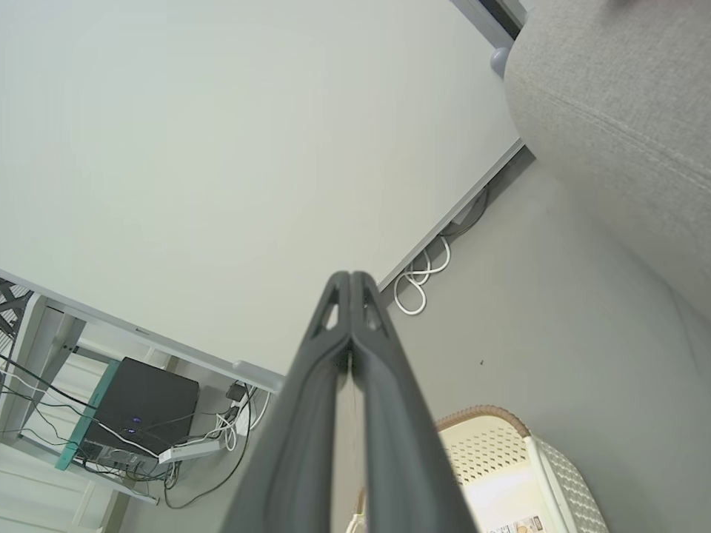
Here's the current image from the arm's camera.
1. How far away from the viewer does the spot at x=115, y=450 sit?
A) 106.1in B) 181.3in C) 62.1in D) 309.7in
C
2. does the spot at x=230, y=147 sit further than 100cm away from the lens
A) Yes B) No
B
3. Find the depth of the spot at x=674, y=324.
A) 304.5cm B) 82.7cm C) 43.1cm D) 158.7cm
C
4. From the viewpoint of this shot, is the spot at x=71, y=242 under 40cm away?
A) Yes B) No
B
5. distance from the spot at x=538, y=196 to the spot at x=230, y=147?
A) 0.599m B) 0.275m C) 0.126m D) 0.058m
A
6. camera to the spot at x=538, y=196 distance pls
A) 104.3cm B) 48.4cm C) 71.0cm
C
